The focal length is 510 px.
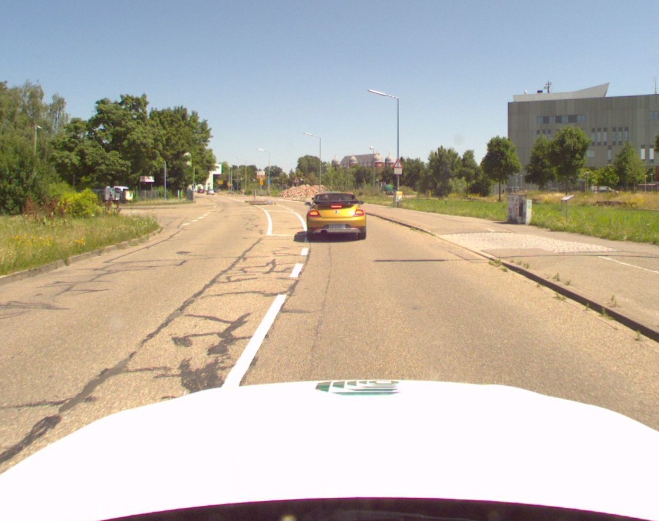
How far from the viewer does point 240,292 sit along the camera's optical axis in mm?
8089

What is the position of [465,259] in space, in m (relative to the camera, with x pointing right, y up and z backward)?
(2.92, 0.04, -10.95)

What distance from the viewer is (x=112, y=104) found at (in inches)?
1789

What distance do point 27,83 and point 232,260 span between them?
81144mm

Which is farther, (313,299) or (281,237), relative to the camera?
(281,237)

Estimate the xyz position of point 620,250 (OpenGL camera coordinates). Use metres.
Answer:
(6.45, 0.23, -11.22)

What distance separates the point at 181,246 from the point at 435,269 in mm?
8301

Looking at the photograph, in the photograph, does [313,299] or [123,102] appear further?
[123,102]

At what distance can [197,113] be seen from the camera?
78.1 metres

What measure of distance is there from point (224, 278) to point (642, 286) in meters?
6.61

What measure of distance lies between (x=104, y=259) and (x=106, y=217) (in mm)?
13416

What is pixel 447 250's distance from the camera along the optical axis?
497 inches

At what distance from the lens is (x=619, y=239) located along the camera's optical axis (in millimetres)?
13435

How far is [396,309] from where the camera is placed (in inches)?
264

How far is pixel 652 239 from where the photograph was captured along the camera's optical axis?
41.3 feet

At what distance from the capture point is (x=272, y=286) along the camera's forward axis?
8.39 metres

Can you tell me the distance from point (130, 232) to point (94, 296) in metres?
8.65

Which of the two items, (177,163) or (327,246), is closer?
(327,246)

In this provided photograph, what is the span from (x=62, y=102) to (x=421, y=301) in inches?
3436

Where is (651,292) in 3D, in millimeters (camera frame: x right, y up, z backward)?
(4298, -401, -6797)

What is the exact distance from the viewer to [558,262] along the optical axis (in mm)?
9518

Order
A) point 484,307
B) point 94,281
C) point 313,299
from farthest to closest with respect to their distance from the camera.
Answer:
point 94,281 > point 313,299 > point 484,307

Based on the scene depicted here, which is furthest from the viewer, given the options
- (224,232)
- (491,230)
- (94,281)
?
(224,232)
